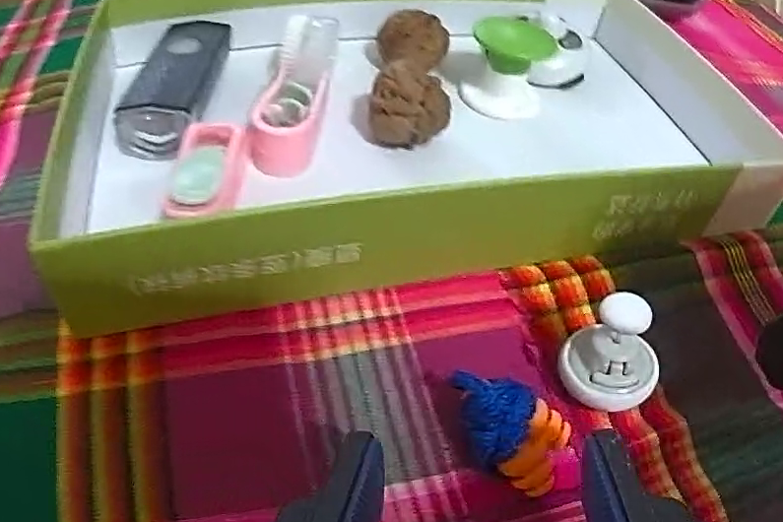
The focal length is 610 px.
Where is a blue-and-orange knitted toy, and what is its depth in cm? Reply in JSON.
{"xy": [517, 433], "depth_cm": 13.1}
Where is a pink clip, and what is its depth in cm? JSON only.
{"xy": [199, 136], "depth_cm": 16.6}
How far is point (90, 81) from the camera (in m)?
0.169
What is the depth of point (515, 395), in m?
0.135
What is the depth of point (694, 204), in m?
0.189
